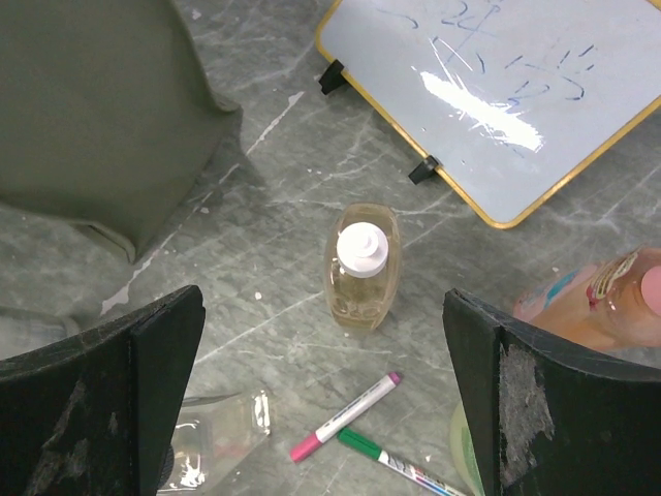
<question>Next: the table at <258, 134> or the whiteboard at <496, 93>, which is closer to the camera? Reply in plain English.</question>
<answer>It looks like the whiteboard is nearer.</answer>
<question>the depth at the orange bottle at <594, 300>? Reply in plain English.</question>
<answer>Estimated at 25.2 centimeters.</answer>
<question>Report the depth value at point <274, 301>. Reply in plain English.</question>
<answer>41.3 centimeters, roughly.</answer>
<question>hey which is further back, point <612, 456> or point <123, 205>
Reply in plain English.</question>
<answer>Point <123, 205> is farther.</answer>
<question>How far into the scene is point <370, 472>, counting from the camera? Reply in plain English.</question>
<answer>Its depth is about 37.1 centimeters.</answer>
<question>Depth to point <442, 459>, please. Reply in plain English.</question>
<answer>Estimated at 37.0 centimeters.</answer>
